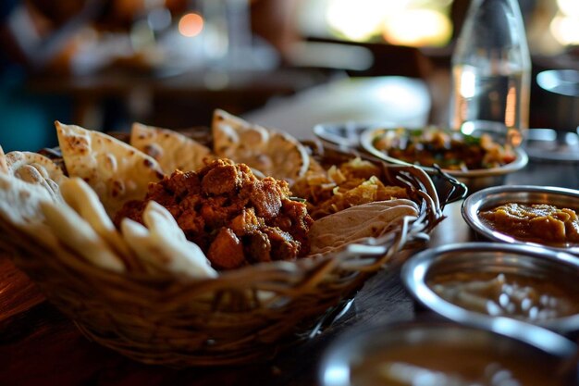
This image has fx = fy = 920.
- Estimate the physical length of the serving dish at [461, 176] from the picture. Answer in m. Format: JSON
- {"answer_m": 0.152}
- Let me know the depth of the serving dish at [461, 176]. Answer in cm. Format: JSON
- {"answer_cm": 84.1}
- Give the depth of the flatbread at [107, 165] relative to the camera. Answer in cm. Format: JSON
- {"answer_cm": 79.0}
